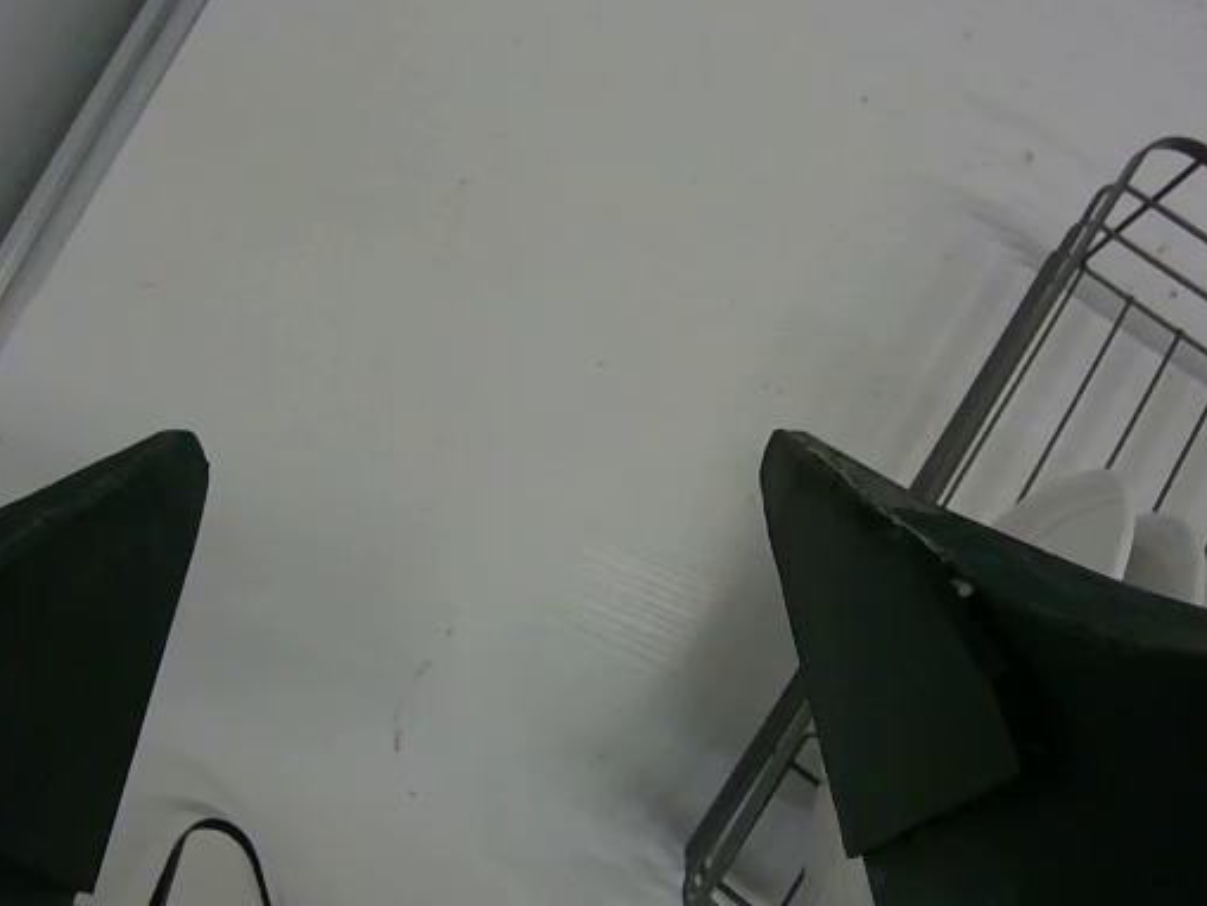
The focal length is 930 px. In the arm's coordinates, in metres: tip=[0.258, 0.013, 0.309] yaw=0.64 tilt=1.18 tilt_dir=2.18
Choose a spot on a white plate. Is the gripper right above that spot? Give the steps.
White plate: at (1167, 568)
Going straight down, the gripper lands at: (462, 567)
Offset right in the picture ≈ 0.247 m
Offset up in the picture ≈ -0.010 m
Picture right, in the arm's axes = (cos(yaw), sin(yaw)) = (cos(0.64), sin(0.64)) = (0.802, 0.597)
Picture up, in the arm's axes = (-sin(yaw), cos(yaw)) = (-0.597, 0.802)
Move = offset right * picture right + offset up * picture up = 0.247 * (0.802, 0.597) + (-0.010) * (-0.597, 0.802) = (0.204, 0.139) m
Goal = tip + move = (0.258, 0.013) + (0.204, 0.139) = (0.462, 0.152) m
Distance to move = sqrt(0.204^2 + 0.139^2) = 0.247 m
Lined up (within 0.02 m)? 0.247 >= 0.02, so no
